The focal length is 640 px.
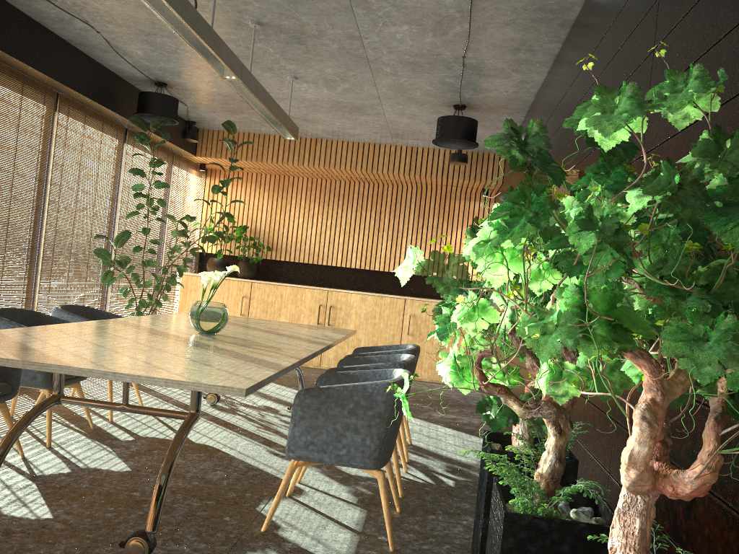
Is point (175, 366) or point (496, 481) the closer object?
point (496, 481)

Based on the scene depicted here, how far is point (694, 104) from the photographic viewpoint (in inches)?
47.1

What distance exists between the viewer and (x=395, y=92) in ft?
22.5

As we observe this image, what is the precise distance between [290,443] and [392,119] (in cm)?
533

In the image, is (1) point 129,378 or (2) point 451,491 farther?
(2) point 451,491

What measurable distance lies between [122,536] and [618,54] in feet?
11.7

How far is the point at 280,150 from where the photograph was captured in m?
9.63

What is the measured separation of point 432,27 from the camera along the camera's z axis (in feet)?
16.5

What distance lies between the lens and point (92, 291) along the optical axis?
7.70 meters

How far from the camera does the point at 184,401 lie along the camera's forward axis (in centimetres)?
669

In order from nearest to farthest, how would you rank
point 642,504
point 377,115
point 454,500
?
1. point 642,504
2. point 454,500
3. point 377,115

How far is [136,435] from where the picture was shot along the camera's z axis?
5.24 metres

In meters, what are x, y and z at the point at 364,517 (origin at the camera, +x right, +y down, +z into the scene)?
(-0.03, 1.49, 3.96)

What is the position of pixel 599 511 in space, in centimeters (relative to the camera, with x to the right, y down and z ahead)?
(69, 71, 193)

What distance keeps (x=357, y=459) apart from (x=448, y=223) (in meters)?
7.30

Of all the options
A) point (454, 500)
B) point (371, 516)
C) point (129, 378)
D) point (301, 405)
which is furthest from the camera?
point (454, 500)

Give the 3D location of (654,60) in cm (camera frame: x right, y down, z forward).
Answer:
(117, -89, 262)

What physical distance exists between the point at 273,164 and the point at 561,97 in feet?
18.8

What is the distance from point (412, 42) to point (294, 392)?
14.4 ft

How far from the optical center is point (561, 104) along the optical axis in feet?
15.9

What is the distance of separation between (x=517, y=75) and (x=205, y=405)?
14.7ft

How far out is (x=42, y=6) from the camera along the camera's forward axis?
5.45 meters
